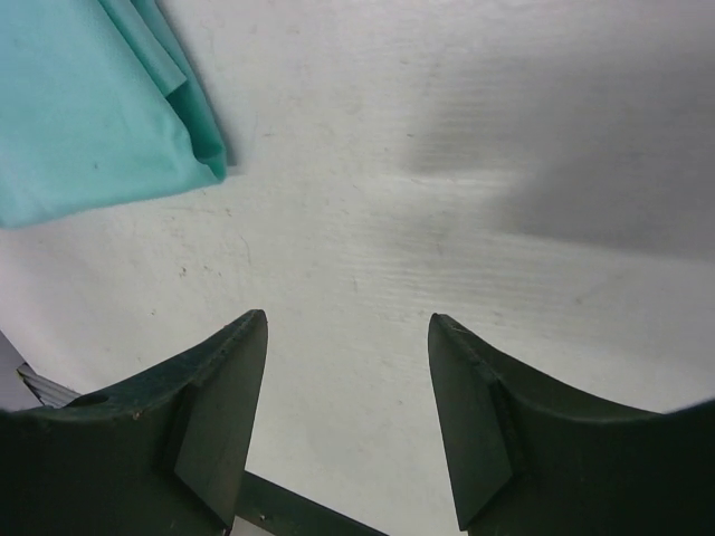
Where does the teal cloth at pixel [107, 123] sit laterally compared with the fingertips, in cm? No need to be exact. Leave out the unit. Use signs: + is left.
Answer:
11
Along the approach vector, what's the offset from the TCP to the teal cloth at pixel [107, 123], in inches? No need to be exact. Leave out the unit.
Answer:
4
